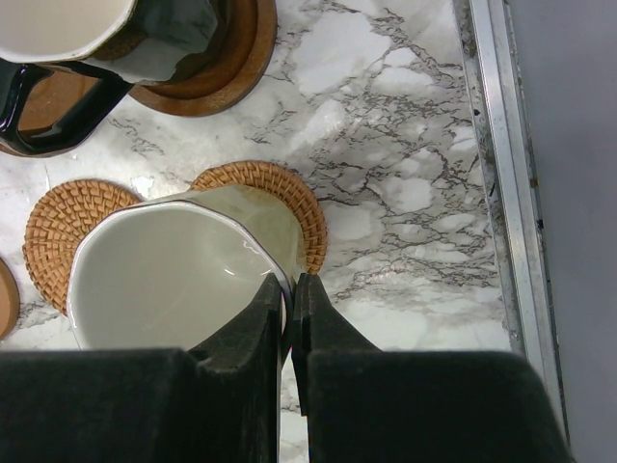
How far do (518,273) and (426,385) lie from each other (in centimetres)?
26.5

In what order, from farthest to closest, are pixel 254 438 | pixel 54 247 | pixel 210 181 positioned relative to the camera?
pixel 54 247 > pixel 210 181 > pixel 254 438

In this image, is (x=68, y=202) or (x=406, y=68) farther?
(x=68, y=202)

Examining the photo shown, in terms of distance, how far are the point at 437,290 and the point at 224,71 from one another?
7.52 inches

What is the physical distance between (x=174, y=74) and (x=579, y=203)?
0.25 m

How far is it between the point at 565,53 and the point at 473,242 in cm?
11.7

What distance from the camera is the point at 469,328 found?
25.4 cm

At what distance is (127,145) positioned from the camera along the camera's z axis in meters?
0.25

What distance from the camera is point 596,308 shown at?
0.789 feet

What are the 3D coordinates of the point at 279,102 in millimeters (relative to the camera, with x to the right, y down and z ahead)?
(-19, -80, 233)

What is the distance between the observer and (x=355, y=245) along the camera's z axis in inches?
9.78

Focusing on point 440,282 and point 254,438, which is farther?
point 440,282

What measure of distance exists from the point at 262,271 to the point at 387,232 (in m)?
0.09

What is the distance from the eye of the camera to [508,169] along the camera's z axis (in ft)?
0.82

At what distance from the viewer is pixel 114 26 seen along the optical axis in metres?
0.12

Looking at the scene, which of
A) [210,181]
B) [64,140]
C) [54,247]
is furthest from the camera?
[54,247]

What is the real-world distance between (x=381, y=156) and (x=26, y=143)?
17.8 cm

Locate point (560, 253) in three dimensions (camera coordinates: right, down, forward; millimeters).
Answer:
(179, 14, 269)

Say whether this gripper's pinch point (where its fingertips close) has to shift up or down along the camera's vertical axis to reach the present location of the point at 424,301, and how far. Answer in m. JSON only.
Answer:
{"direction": "down", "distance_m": 0.027}

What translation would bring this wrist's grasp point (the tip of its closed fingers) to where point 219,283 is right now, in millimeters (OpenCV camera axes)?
(-42, 8, 53)

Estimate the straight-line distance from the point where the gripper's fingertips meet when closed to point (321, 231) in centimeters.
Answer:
9.7

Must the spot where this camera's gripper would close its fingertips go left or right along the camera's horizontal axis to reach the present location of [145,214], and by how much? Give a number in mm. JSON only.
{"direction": "left", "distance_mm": 54}

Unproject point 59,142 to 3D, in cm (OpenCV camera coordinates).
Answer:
(-10.9, -4.0, 16.3)

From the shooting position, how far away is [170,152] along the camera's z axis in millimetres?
246

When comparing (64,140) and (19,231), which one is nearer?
(64,140)

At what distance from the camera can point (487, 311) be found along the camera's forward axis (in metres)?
0.25

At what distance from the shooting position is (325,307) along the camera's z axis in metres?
0.10
